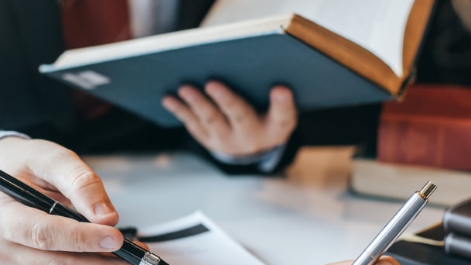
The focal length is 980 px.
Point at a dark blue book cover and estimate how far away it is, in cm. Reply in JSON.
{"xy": [226, 67], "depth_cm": 62.0}
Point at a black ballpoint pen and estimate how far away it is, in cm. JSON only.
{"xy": [59, 209], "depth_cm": 48.6}
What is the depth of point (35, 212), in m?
0.479
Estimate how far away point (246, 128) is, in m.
0.731
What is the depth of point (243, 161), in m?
0.777
